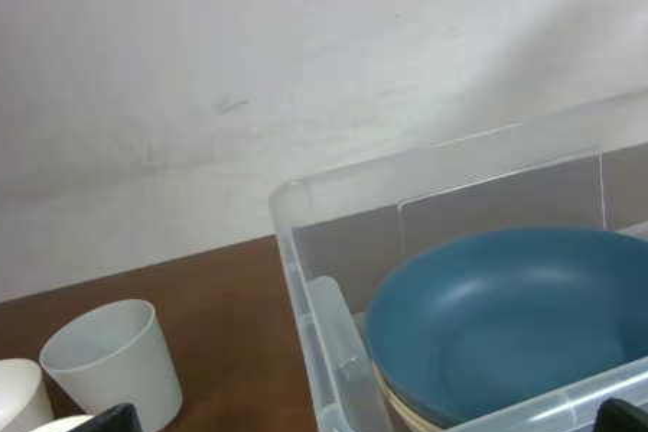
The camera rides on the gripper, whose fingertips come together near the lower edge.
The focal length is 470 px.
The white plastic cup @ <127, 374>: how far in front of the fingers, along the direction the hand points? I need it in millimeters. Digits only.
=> 172
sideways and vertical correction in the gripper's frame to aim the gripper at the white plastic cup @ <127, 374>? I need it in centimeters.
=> left: 16.2; down: 13.0
